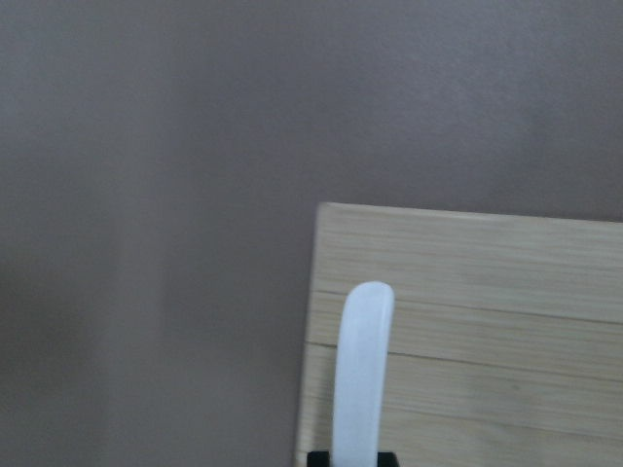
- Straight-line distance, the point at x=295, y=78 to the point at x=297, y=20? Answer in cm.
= 3
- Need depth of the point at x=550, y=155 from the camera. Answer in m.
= 0.21
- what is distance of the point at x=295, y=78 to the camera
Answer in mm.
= 238
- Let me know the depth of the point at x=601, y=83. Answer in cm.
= 21
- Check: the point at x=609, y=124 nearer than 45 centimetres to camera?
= Yes
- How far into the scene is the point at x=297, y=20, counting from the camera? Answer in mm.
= 243
